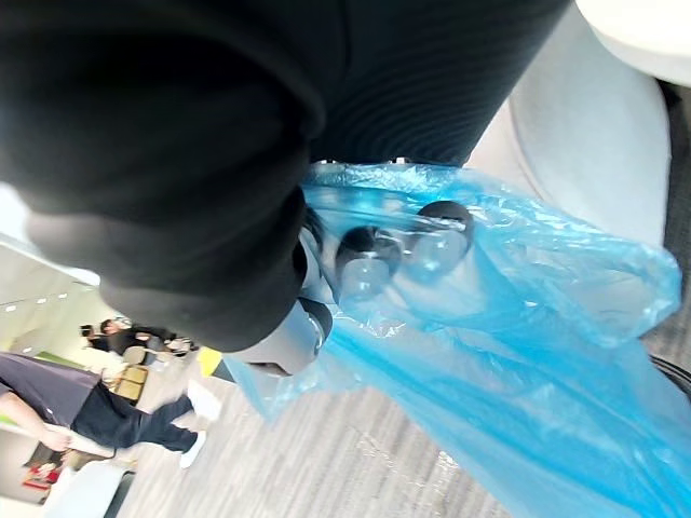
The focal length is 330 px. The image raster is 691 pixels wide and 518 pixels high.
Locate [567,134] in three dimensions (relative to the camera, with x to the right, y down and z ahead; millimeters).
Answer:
(271, -161, 378)

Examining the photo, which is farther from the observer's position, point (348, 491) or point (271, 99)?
point (348, 491)

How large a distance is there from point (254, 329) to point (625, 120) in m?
0.598

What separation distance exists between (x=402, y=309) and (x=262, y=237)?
3.51 inches

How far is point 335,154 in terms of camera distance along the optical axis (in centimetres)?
7.8

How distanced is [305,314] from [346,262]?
0.020 meters

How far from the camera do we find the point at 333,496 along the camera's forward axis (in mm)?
935

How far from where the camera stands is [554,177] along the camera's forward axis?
1.202 feet

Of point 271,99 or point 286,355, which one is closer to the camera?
point 271,99

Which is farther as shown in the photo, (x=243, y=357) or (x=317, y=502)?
(x=317, y=502)

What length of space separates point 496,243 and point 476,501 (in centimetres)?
73.5

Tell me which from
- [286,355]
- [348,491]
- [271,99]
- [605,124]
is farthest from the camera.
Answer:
[348,491]

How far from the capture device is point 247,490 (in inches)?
51.64

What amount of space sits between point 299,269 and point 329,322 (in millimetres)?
41

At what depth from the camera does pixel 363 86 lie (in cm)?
5.7

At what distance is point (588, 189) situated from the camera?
39.4cm

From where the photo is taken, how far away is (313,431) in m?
1.156

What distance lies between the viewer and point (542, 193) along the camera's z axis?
36.4cm

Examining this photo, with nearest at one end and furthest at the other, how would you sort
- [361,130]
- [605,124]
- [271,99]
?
[271,99]
[361,130]
[605,124]

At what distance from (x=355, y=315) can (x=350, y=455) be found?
0.978 m

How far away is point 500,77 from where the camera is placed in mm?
61

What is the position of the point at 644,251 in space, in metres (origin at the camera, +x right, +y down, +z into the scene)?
(0.136, -0.009, 0.142)

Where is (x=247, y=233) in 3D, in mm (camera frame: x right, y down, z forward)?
(-15, -7, 56)
